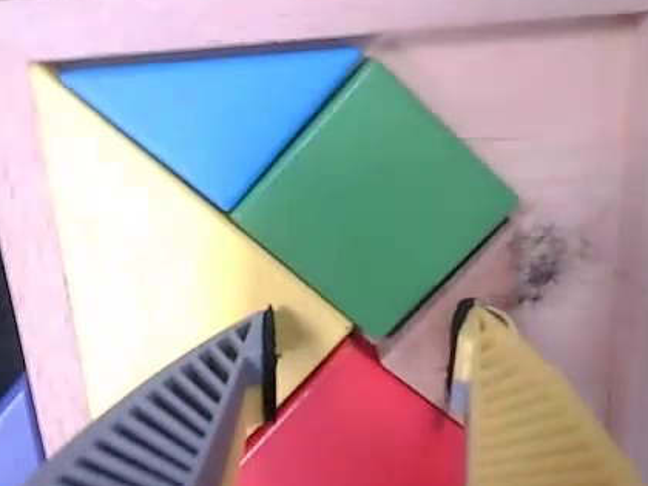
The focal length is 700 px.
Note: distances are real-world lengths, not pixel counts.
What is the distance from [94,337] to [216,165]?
3.9 centimetres

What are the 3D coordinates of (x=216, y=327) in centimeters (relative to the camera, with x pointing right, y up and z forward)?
(-1.9, -1.5, 12.6)

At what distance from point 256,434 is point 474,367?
0.047 meters

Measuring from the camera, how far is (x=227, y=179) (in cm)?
11.7

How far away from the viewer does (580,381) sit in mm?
139

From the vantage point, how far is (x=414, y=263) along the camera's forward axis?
12.1 cm

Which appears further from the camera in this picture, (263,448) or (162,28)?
(263,448)

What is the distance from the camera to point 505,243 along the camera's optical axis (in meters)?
0.128

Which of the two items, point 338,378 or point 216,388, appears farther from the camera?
point 338,378

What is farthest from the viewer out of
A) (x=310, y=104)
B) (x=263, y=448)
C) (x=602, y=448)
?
(x=263, y=448)

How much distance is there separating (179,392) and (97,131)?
0.145 ft

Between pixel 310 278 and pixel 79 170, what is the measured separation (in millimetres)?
43

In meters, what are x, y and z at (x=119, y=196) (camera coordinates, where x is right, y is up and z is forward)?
(-0.034, 0.008, 0.117)

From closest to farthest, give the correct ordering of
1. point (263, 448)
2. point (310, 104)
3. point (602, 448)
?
point (602, 448)
point (310, 104)
point (263, 448)

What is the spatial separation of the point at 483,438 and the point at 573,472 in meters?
0.012

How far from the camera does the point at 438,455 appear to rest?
0.138m

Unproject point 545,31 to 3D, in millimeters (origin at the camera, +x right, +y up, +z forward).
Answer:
(37, 35, 117)

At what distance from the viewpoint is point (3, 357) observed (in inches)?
5.14

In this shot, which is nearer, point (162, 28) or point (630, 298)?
point (162, 28)

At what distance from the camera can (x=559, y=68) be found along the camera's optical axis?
4.70 inches

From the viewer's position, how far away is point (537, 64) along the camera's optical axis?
0.119m

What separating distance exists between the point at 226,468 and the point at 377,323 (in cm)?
3.9

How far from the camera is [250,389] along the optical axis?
0.111 meters
